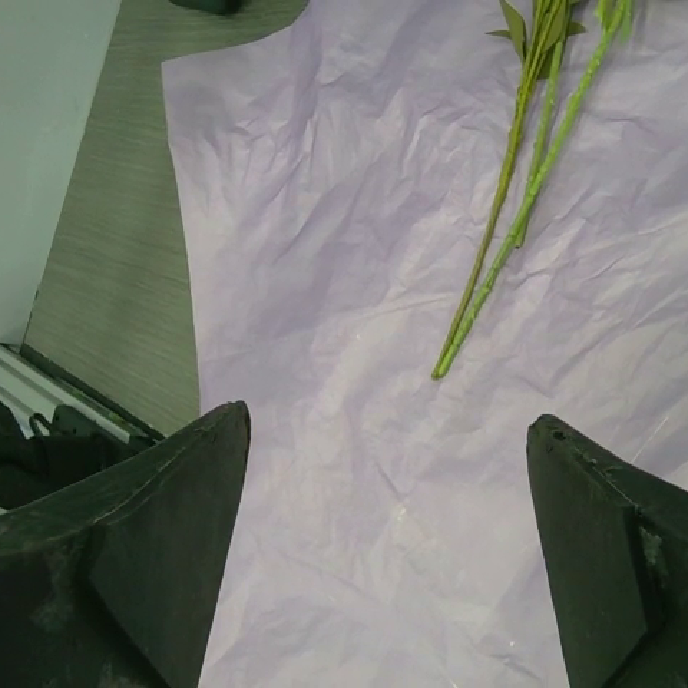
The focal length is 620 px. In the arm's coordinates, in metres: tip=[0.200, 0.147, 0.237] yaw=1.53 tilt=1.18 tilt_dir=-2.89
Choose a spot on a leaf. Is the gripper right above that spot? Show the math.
Leaf: at (513, 29)
Spot straight below the gripper: (632, 448)
Offset right in the picture ≈ -0.051 m
Offset up in the picture ≈ 0.267 m
Picture right, in the arm's axes = (cos(yaw), sin(yaw)) = (cos(1.53), sin(1.53)) = (0.041, 0.999)
Picture up, in the arm's axes = (-sin(yaw), cos(yaw)) = (-0.999, 0.041)
Move = offset right × picture right + offset up × picture up = -0.051 × (0.041, 0.999) + 0.267 × (-0.999, 0.041) = (-0.269, -0.040) m
Goal = tip + move = (0.200, 0.147) + (-0.269, -0.040) = (-0.069, 0.107) m
Distance to move = √((-0.269)² + (-0.040)²) = 0.272 m
Lined up (within 0.02 m)? 0.272 ≥ 0.02, so no
